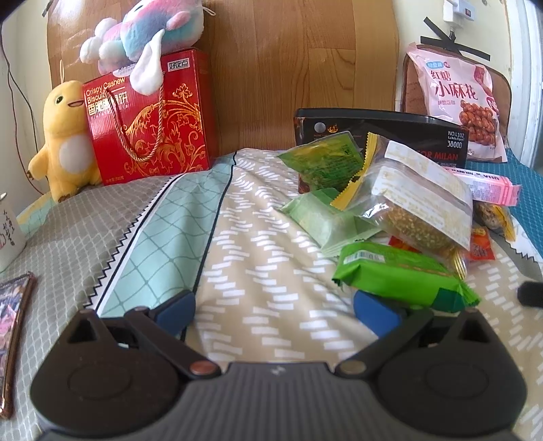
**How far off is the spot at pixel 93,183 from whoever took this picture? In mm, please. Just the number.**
378

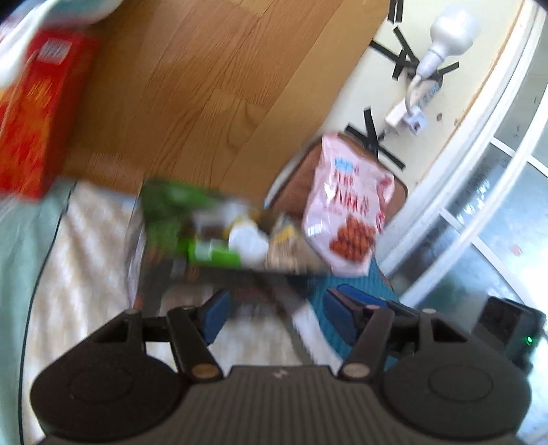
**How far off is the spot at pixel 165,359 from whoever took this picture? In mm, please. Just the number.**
176

